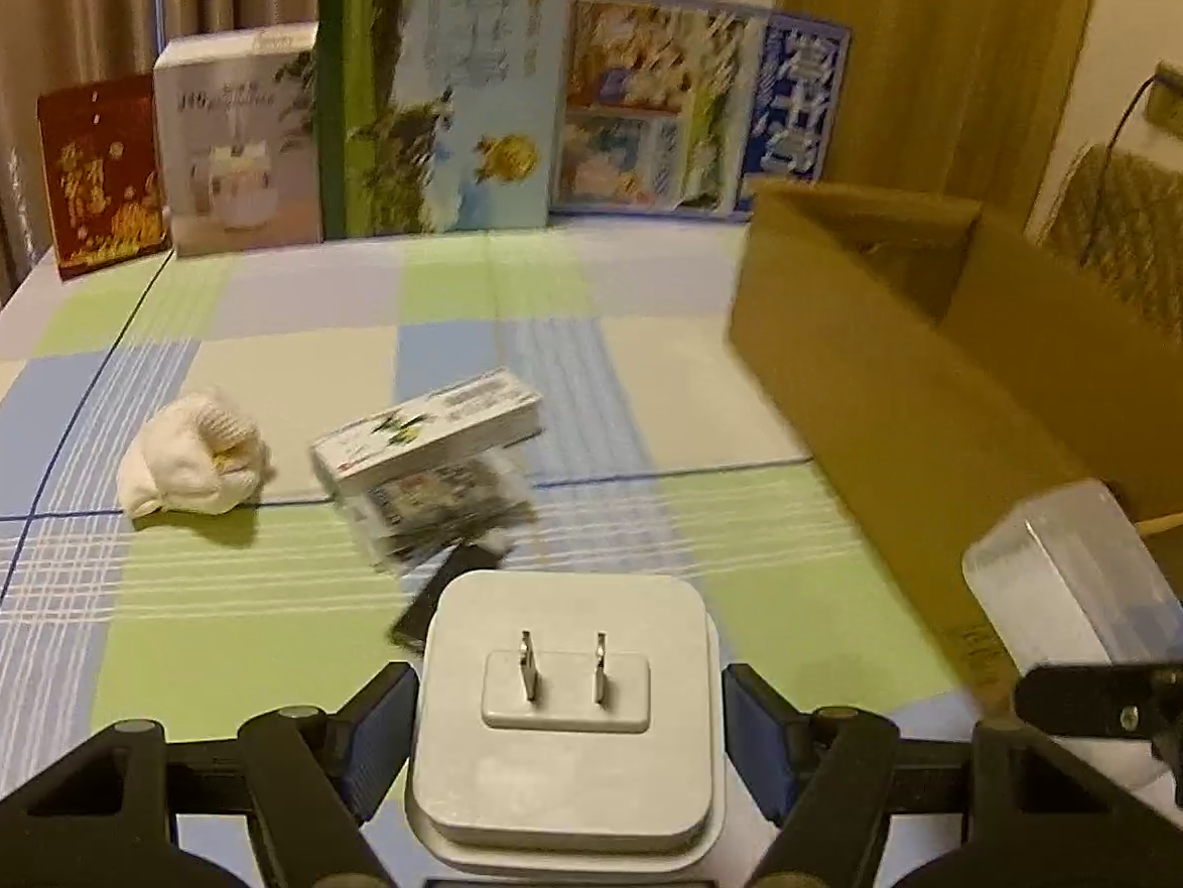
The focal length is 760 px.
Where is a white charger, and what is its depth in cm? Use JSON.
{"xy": [570, 713], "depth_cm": 12.9}
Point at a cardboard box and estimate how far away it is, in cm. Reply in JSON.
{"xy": [951, 372], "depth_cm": 30.6}
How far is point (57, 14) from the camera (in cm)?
98.5
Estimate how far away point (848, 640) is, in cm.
34.8
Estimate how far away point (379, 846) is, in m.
0.250
